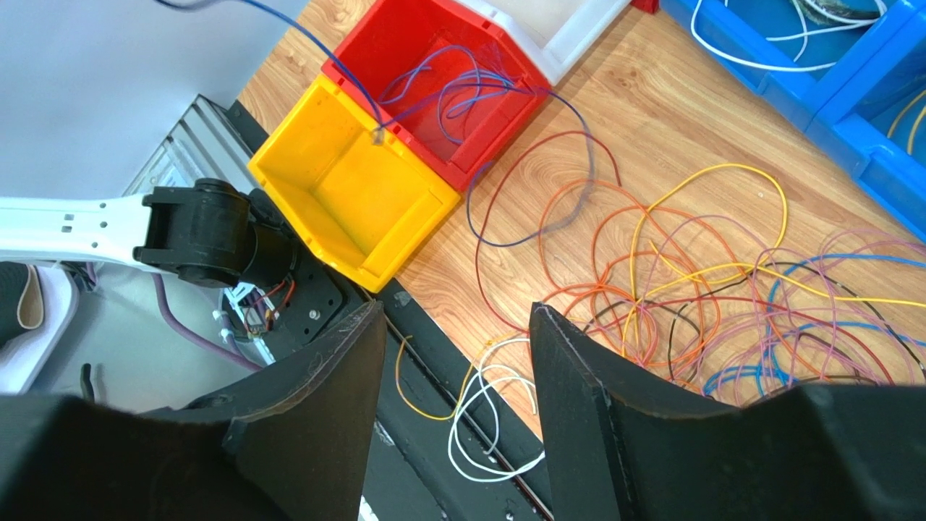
**Question:** With the gripper opened to 30 centimeters, will the yellow bin at [355, 190] fit between the fingers?
a: Yes
b: No
**Answer:** a

**Question:** What is the distance between the yellow bin at [355, 190] and the blue bin at [738, 26], measured point to point?
a: 20.8 centimeters
b: 36.2 centimeters
**Answer:** b

**Question:** Guess how far the blue bin at [738, 26] is from the lens.
a: 65.1 centimeters
b: 31.4 centimeters
**Answer:** b

**Question:** What's the camera depth reading for the yellow bin at [355, 190]?
a: 49.9 centimeters
b: 334.1 centimeters
c: 94.0 centimeters
d: 177.2 centimeters
**Answer:** a

